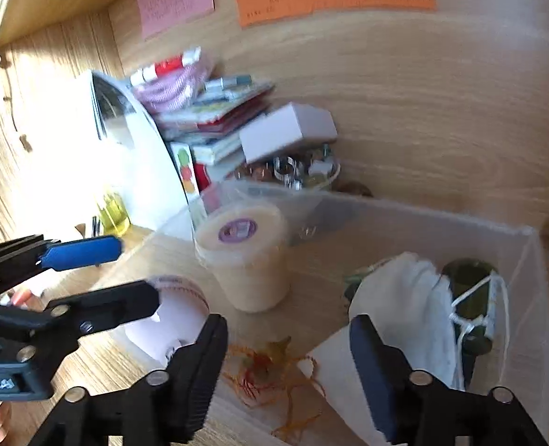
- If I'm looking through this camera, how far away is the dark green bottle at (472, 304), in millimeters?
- 126 mm
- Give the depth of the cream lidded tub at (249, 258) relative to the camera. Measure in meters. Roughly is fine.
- 0.19 m
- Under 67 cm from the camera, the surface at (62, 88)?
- Yes
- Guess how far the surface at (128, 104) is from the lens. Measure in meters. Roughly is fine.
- 0.25 m
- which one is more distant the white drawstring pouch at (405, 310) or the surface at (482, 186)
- The surface at (482, 186)
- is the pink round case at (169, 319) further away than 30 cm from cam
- No
